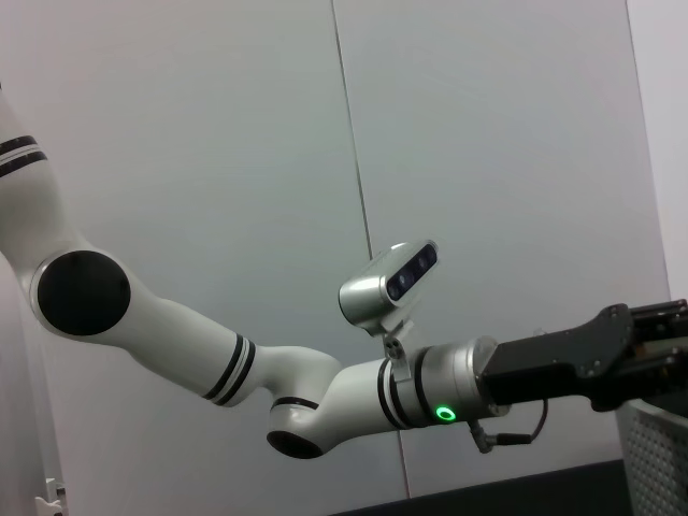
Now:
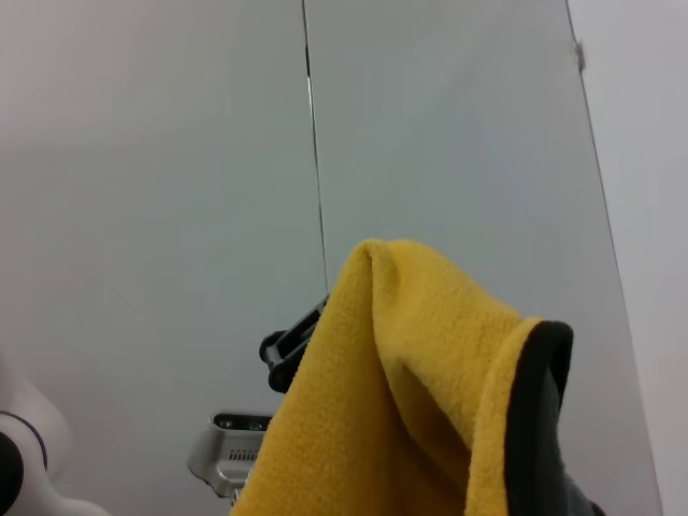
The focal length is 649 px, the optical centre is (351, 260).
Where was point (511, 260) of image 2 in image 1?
[528, 77]
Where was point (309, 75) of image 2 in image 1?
out of view
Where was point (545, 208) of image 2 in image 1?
[563, 18]
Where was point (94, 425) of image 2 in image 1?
[149, 258]
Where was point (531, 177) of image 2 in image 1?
out of view
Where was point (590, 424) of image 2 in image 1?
[601, 229]
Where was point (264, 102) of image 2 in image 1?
out of view
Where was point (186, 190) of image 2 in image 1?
[200, 27]
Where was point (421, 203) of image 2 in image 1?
[437, 23]
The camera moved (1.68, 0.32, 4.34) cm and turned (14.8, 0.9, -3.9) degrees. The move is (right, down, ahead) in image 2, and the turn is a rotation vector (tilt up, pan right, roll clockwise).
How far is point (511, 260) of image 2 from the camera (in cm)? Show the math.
Same point in image 1: (528, 77)
Lens distortion: small
Corrected for the turn = (528, 77) rotated by (-14.8, -0.9, 3.9) degrees = (517, 261)
Shift in x = 517 − 511 = 6 px, too small to triangulate
Depth ≈ 82.4 cm
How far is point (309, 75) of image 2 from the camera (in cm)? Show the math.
Same point in image 1: out of view, so can't triangulate
Depth ≈ 85.9 cm
